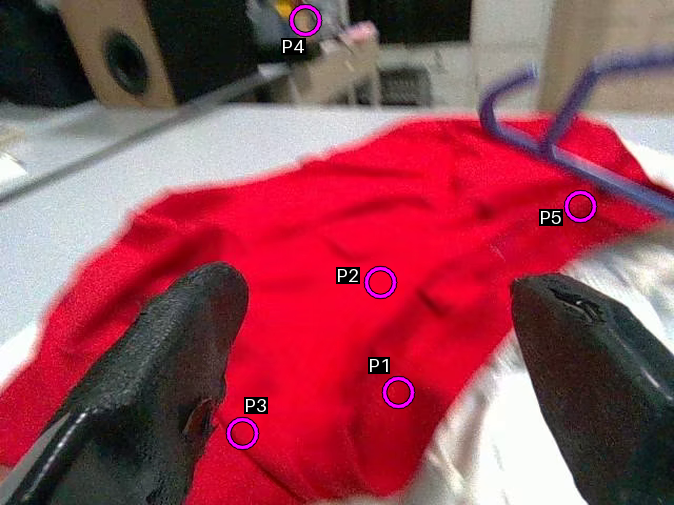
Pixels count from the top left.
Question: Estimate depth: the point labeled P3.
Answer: 13.5 centimetres

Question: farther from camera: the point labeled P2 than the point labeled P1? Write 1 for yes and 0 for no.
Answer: 1

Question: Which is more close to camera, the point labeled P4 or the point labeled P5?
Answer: the point labeled P5

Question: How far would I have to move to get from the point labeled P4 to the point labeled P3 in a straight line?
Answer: 118.5 centimetres

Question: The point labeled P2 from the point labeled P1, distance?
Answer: 5.2 centimetres

